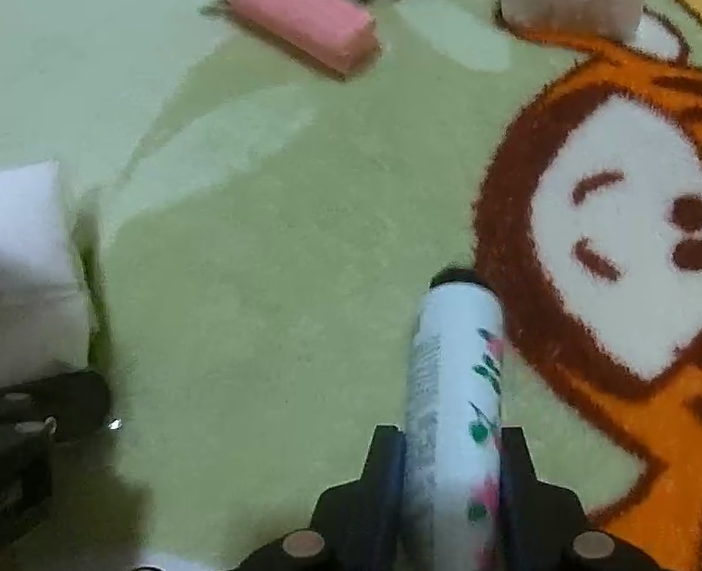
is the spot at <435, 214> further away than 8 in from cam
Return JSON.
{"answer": false}

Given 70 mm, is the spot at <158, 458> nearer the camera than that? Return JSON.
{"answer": false}

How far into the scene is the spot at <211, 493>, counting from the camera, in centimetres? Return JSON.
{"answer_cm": 13.9}

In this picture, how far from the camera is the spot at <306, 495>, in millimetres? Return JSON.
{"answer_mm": 134}

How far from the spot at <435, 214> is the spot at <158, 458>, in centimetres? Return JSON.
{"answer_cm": 11.3}

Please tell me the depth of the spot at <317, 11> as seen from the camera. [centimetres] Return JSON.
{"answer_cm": 18.8}

